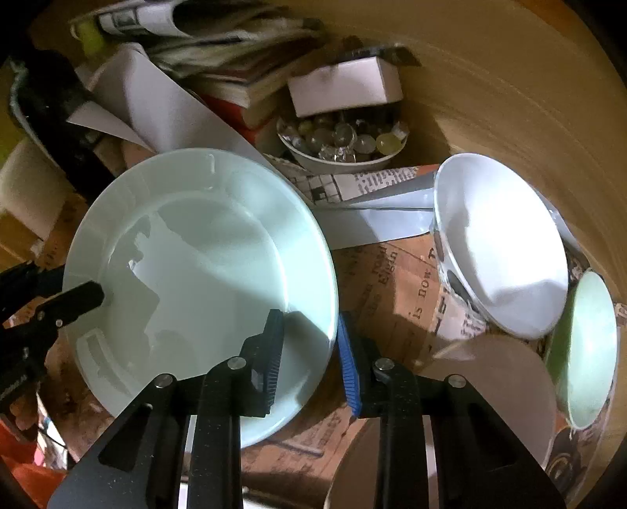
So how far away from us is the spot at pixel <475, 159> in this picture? 13.4 cm.
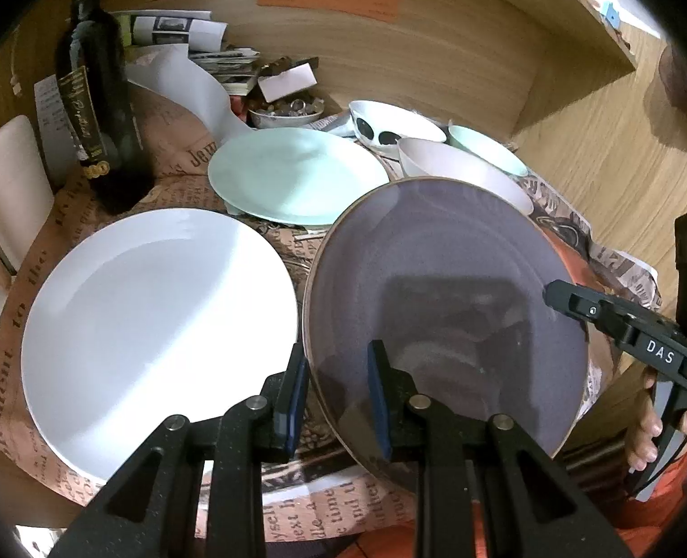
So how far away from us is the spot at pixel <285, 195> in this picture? 24.7 cm.
